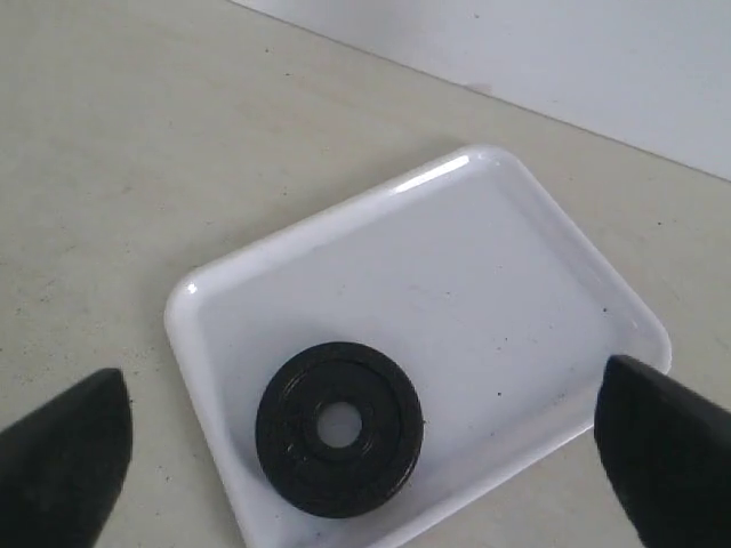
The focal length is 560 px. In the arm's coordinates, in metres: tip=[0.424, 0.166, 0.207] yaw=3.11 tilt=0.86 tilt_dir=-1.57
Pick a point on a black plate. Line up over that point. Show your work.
Black plate: at (339, 428)
Going straight down, the gripper lands at: (370, 496)
Gap right in the image: about -0.018 m
Gap up in the image: about 0.036 m
Image right, in the arm's axes = (cos(yaw), sin(yaw)) = (cos(3.11), sin(3.11)) = (-1.000, 0.032)
Image up, in the arm's axes = (-sin(yaw), cos(yaw)) = (-0.032, -1.000)
Move = gap right * image right + gap up * image up = -0.018 * (-1.000, 0.032) + 0.036 * (-0.032, -1.000) = (0.017, -0.037) m
Goal = tip + move = (0.424, 0.166) + (0.017, -0.037) = (0.441, 0.129) m
Length of the move = sqrt(0.017^2 + (-0.037)^2) = 0.041 m
Lined up already (within 0.02 m)? 0.041 >= 0.02, so no
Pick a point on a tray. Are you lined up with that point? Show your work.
Tray: at (457, 275)
Going straight down, the gripper lands at: (370, 496)
Gap right in the image: about 0.060 m
Gap up in the image: about 0.139 m
Image right, in the arm's axes = (cos(yaw), sin(yaw)) = (cos(3.11), sin(3.11)) = (-1.000, 0.032)
Image up, in the arm's axes = (-sin(yaw), cos(yaw)) = (-0.032, -1.000)
Move = gap right * image right + gap up * image up = 0.060 * (-1.000, 0.032) + 0.139 * (-0.032, -1.000) = (-0.064, -0.137) m
Goal = tip + move = (0.424, 0.166) + (-0.064, -0.137) = (0.360, 0.029) m
Length of the move = sqrt((-0.064)^2 + (-0.137)^2) = 0.151 m
Lined up (within 0.02 m)? 0.151 >= 0.02, so no
